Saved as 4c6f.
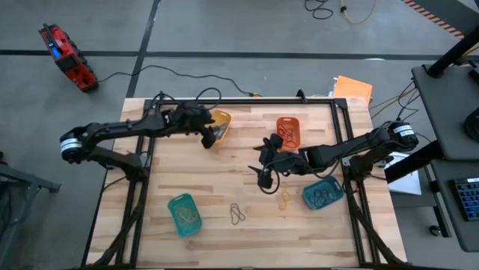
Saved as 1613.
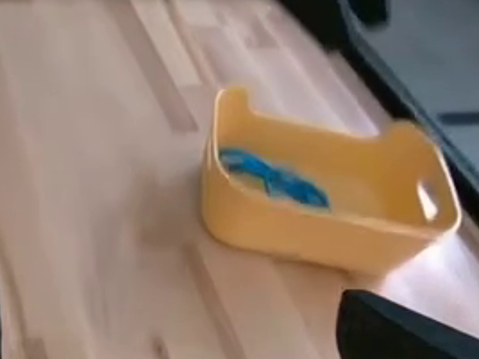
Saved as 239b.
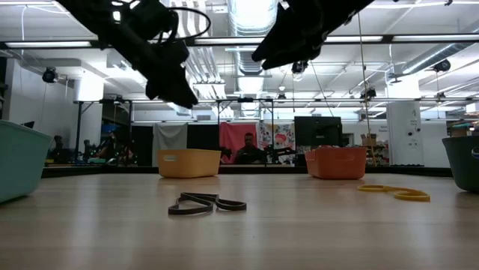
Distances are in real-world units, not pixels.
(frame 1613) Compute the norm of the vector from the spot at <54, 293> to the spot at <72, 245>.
0.036m.

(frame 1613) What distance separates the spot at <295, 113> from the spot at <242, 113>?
0.106m.

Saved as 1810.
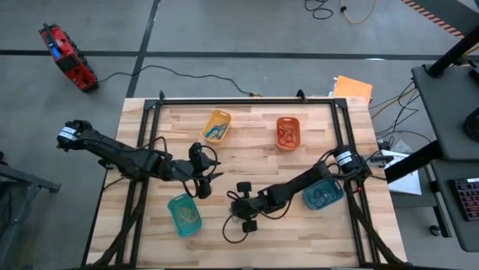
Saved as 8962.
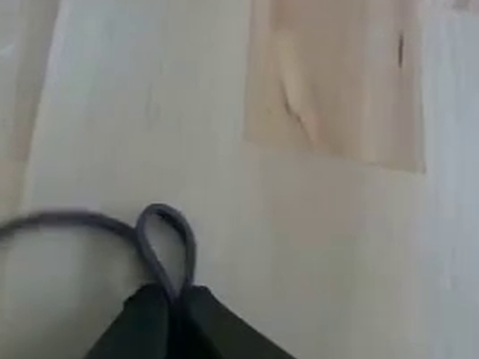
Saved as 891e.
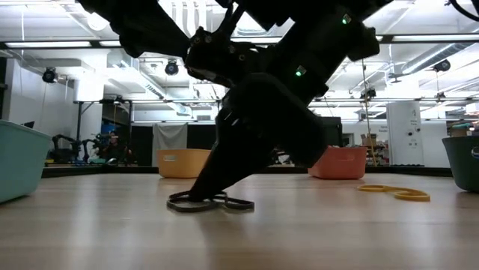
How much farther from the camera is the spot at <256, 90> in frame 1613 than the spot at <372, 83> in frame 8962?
0.366m.

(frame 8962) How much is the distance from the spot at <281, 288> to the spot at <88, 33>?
0.065m.

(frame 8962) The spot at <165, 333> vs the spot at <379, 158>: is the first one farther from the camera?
No.

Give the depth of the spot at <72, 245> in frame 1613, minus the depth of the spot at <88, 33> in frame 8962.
0.213m.

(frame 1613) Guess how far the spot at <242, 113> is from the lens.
0.405m.

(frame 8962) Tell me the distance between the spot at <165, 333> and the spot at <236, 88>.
0.061m.

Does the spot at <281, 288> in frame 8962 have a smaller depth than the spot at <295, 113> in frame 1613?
Yes.

